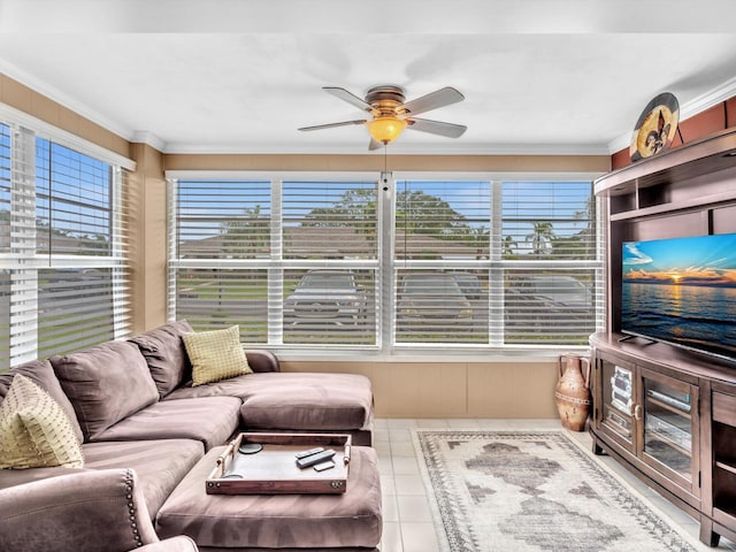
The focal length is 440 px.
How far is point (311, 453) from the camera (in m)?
2.131
